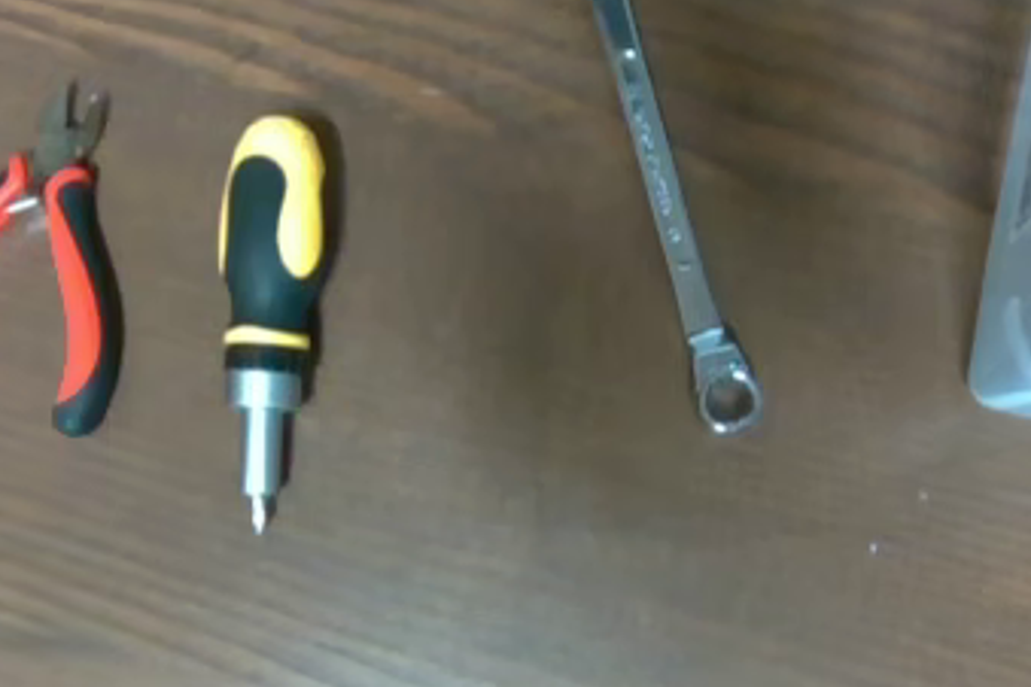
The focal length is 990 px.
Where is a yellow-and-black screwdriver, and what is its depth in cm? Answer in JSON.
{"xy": [275, 180], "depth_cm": 27.9}
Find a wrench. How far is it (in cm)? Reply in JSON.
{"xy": [722, 372], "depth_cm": 29.1}
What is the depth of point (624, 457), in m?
0.296
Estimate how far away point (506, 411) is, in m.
0.299
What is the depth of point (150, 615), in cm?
29.8
